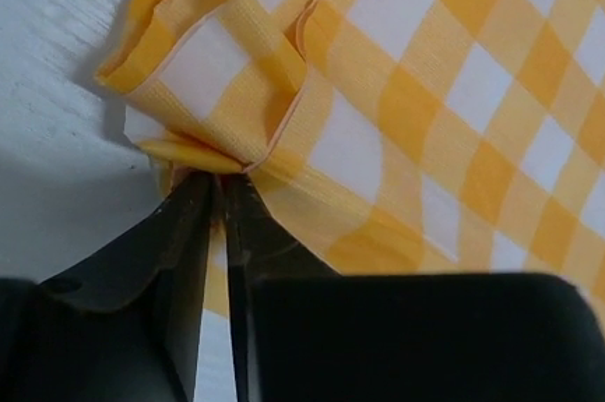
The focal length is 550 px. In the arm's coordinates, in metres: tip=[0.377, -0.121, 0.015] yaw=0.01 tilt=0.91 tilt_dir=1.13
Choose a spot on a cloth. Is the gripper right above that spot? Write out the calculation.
Cloth: pixel (425, 21)
Going straight down, the gripper lands at: (218, 183)
Gap right in the image ~ 0.070 m
Gap up in the image ~ 0.047 m
Image right, in the arm's axes = (cos(yaw), sin(yaw)) = (cos(0.01), sin(0.01)) = (1.000, 0.010)
Image up, in the arm's axes = (-sin(yaw), cos(yaw)) = (-0.010, 1.000)
Move = gap right * image right + gap up * image up = 0.070 * (1.000, 0.010) + 0.047 * (-0.010, 1.000) = (0.070, 0.048) m
Goal = tip + move = (0.377, -0.121) + (0.070, 0.048) = (0.447, -0.073) m
Length of the move = sqrt(0.070**2 + 0.048**2) = 0.085 m
Lined up (within 0.02 m)? 0.085 >= 0.02, so no
